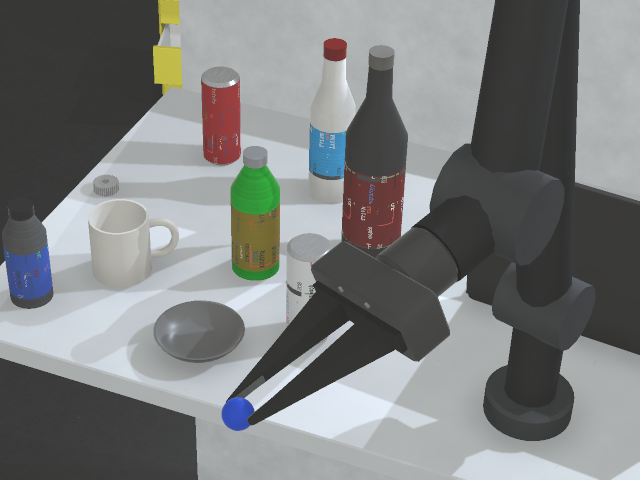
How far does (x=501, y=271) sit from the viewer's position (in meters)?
1.69

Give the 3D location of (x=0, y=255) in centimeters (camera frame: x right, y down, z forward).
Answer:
(-75.5, 3.7, 330.7)

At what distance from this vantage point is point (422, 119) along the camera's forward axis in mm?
2079

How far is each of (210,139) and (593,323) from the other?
603 millimetres

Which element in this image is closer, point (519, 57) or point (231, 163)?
point (519, 57)

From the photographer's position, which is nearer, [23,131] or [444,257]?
[444,257]

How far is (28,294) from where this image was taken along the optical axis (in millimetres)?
1702

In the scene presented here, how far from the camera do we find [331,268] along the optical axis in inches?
43.86

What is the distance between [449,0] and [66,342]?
72.1cm

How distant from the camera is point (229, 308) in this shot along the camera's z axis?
1687 millimetres

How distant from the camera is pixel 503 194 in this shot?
1.11 metres

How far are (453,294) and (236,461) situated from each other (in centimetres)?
103.5

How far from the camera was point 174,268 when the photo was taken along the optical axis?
5.862ft

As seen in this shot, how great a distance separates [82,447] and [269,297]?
1.20 metres

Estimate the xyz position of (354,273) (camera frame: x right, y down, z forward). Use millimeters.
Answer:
(27, 26, 1100)

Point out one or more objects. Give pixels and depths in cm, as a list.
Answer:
- can (221, 115): 192.3 cm

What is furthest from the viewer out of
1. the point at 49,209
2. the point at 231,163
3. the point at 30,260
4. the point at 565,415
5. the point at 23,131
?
the point at 23,131

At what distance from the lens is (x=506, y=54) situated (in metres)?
1.12
